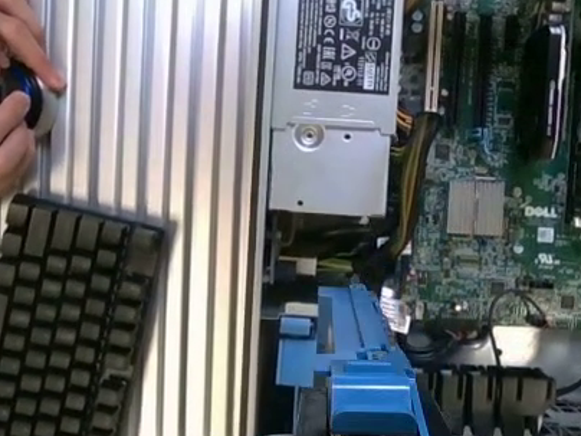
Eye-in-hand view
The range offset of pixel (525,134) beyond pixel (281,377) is 0.09 m.
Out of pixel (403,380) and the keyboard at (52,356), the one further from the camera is the keyboard at (52,356).
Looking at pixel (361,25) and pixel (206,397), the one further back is pixel (206,397).
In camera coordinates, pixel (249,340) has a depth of 0.31 m.
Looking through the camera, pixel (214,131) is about 0.48 m away.
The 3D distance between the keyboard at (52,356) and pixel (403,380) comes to 0.39 m.
